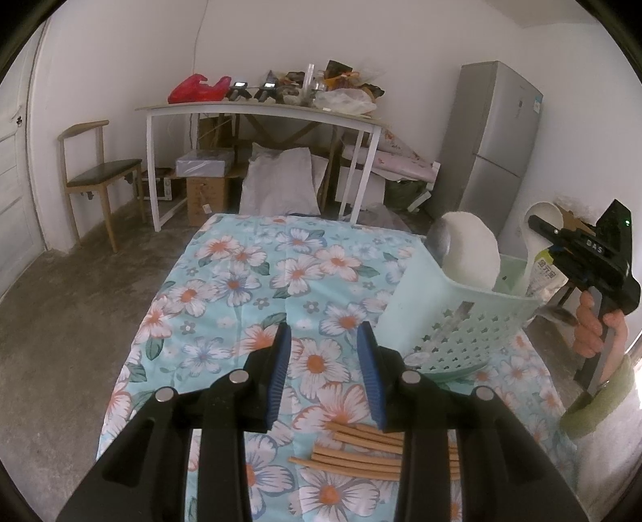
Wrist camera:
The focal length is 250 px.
Question: What's the camera depth reading for the surface at x=432, y=376? Report lengths in mm. Answer in a sentence.
Answer: The depth of the surface at x=432, y=376 is 224 mm.

Question: Is the distance from the camera to the surface at x=248, y=268 smaller than the distance from the camera to the surface at x=391, y=468?
Answer: no

Question: between the surface at x=494, y=380 and the surface at x=212, y=104 which is further from camera
Answer in a sentence.
Answer: Looking at the surface at x=494, y=380 and the surface at x=212, y=104, the one further back is the surface at x=212, y=104.

Question: Which one is closer to the lens, the surface at x=166, y=136 or the surface at x=149, y=138, in this image? Answer in a sentence.
Answer: Comparing the surface at x=166, y=136 and the surface at x=149, y=138, the smaller distance from the camera belongs to the surface at x=149, y=138.

Question: How long would a straight line from the surface at x=494, y=380 to the surface at x=149, y=138 be? Report lengths in mm. Answer in a sentence.
Answer: Taking depth into account, the surface at x=494, y=380 and the surface at x=149, y=138 are 1482 mm apart.

